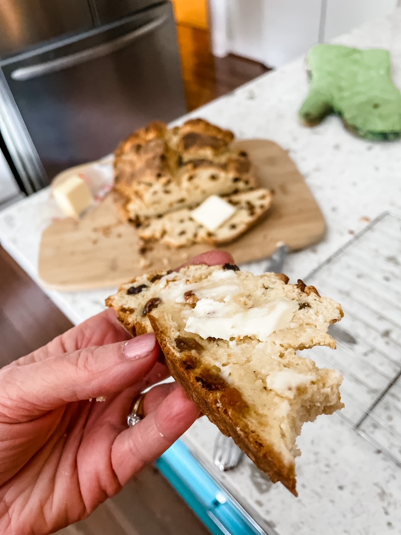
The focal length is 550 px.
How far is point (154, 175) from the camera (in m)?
1.25
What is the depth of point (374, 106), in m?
1.36
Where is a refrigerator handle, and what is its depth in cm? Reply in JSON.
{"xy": [86, 53], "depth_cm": 194.1}
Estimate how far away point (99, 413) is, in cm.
92.5
